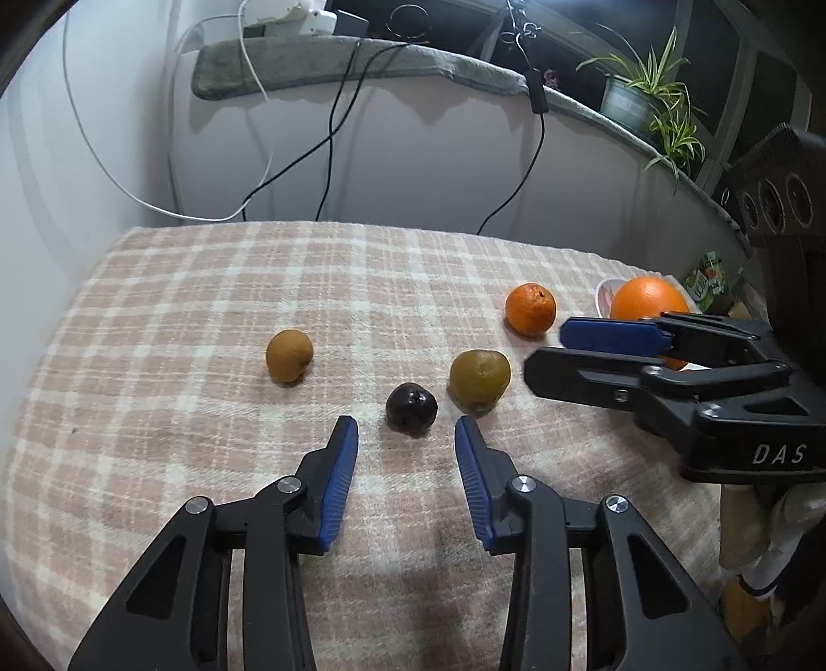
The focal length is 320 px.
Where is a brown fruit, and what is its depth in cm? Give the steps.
Position in the image: (289, 355)
Opposite edges: (267, 345), (307, 367)
Size in pixels = √((307 - 267)² + (367 - 345)²) = 46 px
Real size ≈ 2.4 cm
Depth = focal length · real size / size in pixels = 320 · 2.4 / 46 = 16.7 cm
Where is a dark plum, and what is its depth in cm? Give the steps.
Position in the image: (411, 407)
Opposite edges: (387, 398), (434, 421)
Size in pixels = √((434 - 387)² + (421 - 398)²) = 52 px
Real size ≈ 2.6 cm
Depth = focal length · real size / size in pixels = 320 · 2.6 / 52 = 16.0 cm
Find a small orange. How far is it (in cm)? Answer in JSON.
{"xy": [530, 308], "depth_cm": 20.5}
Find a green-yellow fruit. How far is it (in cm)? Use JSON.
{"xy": [479, 378], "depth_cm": 16.0}
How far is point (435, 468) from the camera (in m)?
0.14
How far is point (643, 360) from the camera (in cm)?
8.3
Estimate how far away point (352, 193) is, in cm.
40.9
